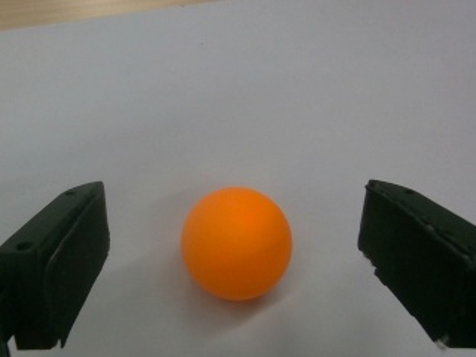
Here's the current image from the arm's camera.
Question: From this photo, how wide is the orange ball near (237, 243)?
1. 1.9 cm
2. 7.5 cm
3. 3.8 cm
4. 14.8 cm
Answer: 3

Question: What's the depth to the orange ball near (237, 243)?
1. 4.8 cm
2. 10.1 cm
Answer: 2

